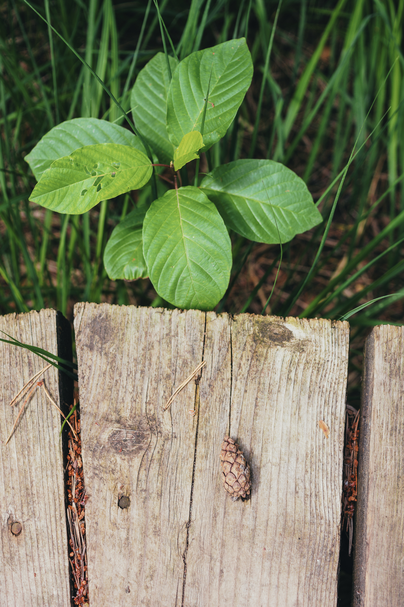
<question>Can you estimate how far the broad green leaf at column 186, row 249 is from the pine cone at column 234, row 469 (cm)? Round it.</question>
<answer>approx. 13 cm</answer>
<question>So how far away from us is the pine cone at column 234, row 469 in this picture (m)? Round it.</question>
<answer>approx. 0.23 m</answer>
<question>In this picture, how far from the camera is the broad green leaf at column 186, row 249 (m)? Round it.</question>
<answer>approx. 0.24 m</answer>
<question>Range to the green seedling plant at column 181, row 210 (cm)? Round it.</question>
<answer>approx. 24 cm</answer>
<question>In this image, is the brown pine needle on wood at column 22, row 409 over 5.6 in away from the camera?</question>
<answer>yes</answer>
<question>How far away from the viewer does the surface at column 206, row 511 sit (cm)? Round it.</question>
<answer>approx. 24 cm</answer>
